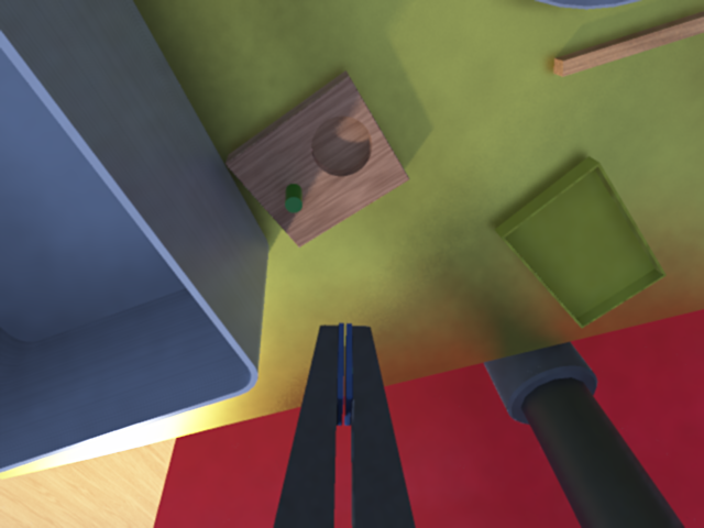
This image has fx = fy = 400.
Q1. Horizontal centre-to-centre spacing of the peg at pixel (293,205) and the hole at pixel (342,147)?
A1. 0.039 m

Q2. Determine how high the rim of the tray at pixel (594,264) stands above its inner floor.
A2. 0.010 m

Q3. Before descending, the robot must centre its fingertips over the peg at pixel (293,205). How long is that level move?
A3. 0.017 m

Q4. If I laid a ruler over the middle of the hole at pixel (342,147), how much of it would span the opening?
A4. 0.035 m

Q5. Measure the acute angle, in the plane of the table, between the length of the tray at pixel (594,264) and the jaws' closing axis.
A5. 43°

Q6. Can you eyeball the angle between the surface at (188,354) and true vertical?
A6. 0°

